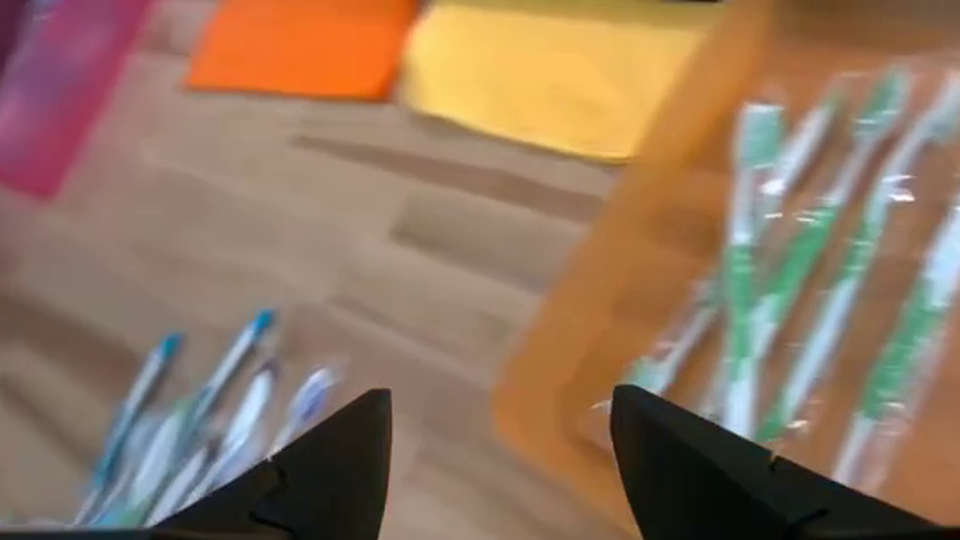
Q: What move in the gripper's own frame would carry the fingertips to the toothbrush at (936, 128) (centimeters)?
A: Right 19.2 cm / up 4.5 cm / forward 15.1 cm.
